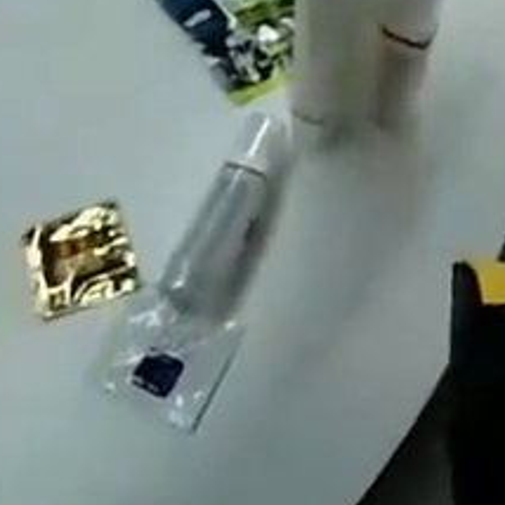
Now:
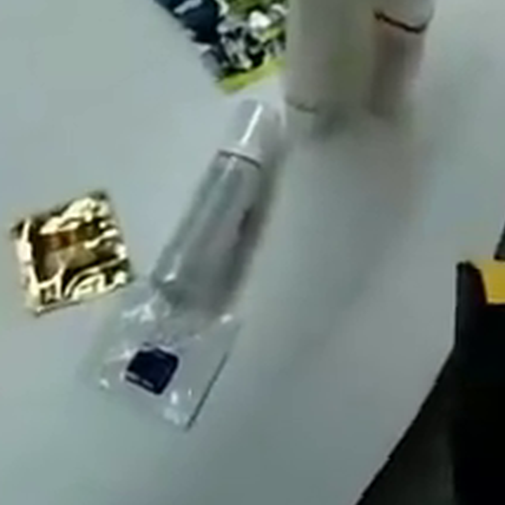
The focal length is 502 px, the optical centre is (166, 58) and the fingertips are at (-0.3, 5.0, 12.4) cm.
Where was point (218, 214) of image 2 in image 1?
[224, 224]
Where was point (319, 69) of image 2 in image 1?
[325, 82]
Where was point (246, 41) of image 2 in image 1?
[255, 54]
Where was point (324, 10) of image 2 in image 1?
[330, 28]
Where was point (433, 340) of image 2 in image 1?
[433, 354]
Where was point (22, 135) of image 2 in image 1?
[33, 145]
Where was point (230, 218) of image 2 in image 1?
[235, 228]
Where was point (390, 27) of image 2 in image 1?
[394, 42]
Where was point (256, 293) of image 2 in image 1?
[260, 301]
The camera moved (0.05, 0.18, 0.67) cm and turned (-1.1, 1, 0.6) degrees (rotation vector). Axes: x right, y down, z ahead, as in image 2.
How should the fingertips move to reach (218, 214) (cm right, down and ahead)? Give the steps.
Same point in image 1: (224, 224)
Lens distortion: small
Corrected for the turn = (224, 224) rotated by (1.1, -1, -0.6) degrees = (216, 213)
Shift in x = 216 − 218 = -2 px, too small to triangulate
Estimated depth ≈ 24.3 cm
Right of the camera ≈ 2.6 cm
Down from the camera ≈ 7.8 cm
From the fingertips = (right, down, depth) − fingertips = (2.6, 7.8, 24.3) − (-0.3, 5.0, 12.4) = (2.9, 2.8, 11.9) cm
Is that point where the fingertips would close? no
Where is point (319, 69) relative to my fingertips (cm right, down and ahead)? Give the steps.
Same point in image 1: (325, 82)
Lens distortion: small
Corrected for the turn = (325, 82) rotated by (1.1, -1, -0.6) degrees = (315, 71)
Shift in x = 315 − 319 = -4 px, too small to triangulate
Estimated depth ≈ 25.1 cm
Right of the camera ≈ 7.9 cm
Down from the camera ≈ 0.6 cm
From the fingertips = (right, down, depth) − fingertips = (7.9, 0.6, 25.1) − (-0.3, 5.0, 12.4) = (8.2, -4.4, 12.7) cm
Is that point where the fingertips would close? no
